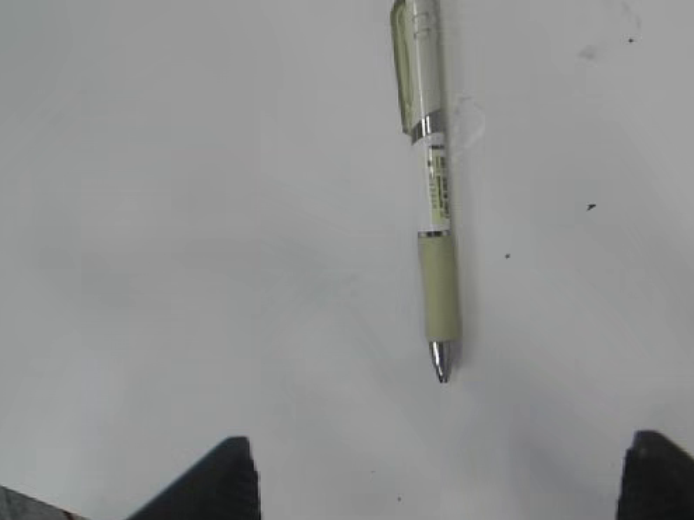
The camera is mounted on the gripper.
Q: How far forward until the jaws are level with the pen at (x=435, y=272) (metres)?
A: 0.127 metres
